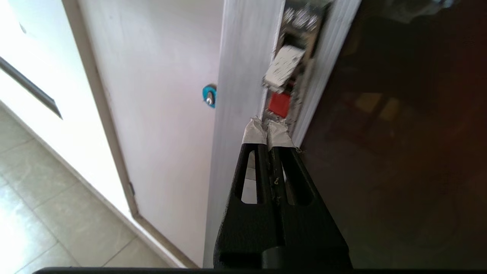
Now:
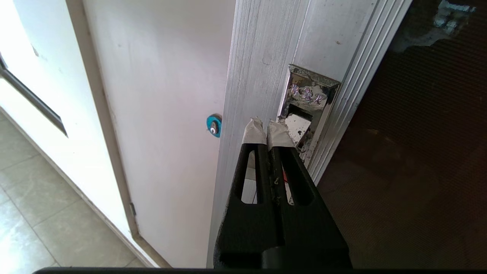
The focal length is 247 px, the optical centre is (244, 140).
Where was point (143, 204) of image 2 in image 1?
[142, 183]
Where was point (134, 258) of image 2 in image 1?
[135, 237]
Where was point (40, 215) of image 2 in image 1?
[39, 198]
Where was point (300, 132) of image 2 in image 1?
[294, 59]
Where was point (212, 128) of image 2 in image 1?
[208, 99]
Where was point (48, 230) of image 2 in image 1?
[48, 212]
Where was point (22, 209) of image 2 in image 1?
[21, 193]
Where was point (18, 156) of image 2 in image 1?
[12, 141]
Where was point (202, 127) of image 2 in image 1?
[198, 99]
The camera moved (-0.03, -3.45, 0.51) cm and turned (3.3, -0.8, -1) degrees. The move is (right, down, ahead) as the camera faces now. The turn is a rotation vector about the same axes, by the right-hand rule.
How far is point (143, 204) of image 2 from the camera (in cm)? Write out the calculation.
Match in image 1: (142, 183)
Lens distortion: small
With the camera's turn undone = (142, 183) rotated by (-3.3, 0.8, 1) degrees = (144, 196)
Parallax in y = 196 - 204 = -8 px, too small to triangulate
Estimated depth ≈ 102.3 cm
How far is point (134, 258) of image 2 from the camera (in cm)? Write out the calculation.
Match in image 1: (135, 237)
Lens distortion: small
With the camera's turn undone = (135, 237) rotated by (-3.3, 0.8, 1) degrees = (135, 251)
Parallax in y = 251 - 258 = -7 px, too small to triangulate
Estimated depth ≈ 124.2 cm
